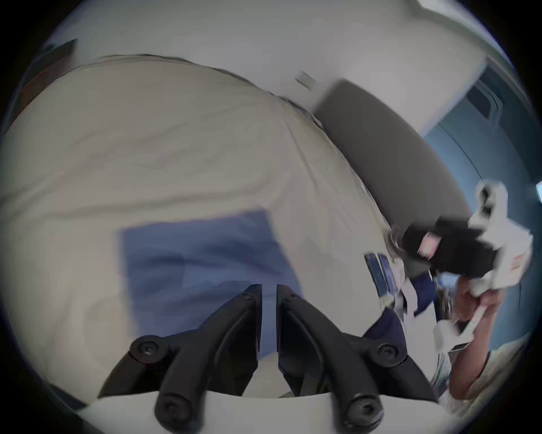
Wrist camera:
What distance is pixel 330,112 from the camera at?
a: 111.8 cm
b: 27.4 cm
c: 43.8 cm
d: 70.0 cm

a

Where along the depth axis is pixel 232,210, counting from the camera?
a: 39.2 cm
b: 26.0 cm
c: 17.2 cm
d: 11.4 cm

b

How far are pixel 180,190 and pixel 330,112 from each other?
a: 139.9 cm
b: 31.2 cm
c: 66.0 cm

a

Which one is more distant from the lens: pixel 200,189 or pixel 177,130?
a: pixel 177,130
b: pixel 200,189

a

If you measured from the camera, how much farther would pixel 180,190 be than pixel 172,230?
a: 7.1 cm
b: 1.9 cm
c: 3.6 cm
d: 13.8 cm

c

